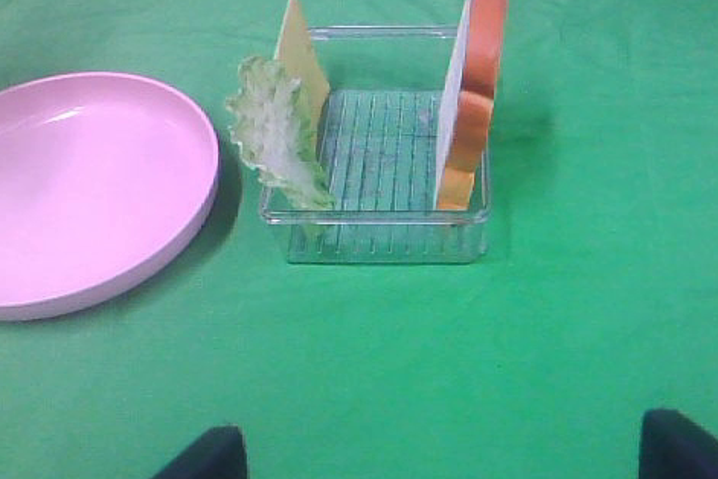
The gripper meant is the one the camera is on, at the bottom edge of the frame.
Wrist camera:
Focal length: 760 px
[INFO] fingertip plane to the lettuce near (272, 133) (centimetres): 34.0
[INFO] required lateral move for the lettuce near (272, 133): left
